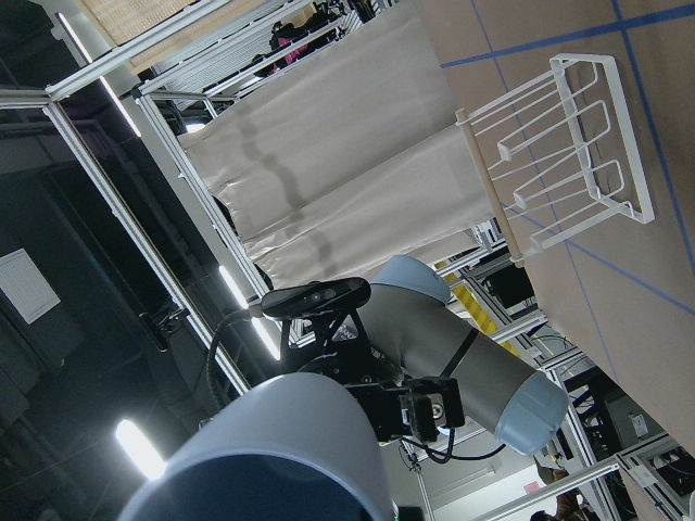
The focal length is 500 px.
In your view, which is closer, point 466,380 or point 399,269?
point 466,380

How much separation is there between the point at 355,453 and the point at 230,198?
74.40 inches

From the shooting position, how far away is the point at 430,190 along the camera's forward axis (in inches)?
77.27

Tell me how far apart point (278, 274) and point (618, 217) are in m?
1.486

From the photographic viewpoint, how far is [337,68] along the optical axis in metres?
1.827

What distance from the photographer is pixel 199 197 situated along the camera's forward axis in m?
1.953

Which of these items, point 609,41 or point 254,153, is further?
point 254,153

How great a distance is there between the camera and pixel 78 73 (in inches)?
48.80

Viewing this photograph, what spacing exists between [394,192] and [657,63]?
4.789 ft

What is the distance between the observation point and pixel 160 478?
0.488 feet

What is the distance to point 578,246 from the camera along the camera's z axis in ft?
3.231

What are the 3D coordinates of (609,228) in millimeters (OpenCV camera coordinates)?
(424, -49, 810)

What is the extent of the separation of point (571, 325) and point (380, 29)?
119.2 cm

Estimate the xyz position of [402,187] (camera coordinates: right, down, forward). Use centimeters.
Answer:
(21.3, -28.0, 195.7)

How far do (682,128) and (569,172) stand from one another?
32.4 centimetres

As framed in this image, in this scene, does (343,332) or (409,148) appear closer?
(343,332)

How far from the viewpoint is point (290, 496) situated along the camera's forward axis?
22.2 centimetres

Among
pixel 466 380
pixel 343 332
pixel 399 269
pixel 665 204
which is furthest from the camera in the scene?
pixel 665 204

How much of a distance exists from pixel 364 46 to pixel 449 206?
680 mm

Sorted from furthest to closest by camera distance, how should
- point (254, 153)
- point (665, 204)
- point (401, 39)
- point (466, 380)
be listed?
1. point (254, 153)
2. point (401, 39)
3. point (665, 204)
4. point (466, 380)

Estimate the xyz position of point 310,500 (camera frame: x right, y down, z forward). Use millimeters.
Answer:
(-17, 111, 228)

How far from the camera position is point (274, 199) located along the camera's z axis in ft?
6.529

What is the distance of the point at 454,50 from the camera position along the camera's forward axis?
112.8cm
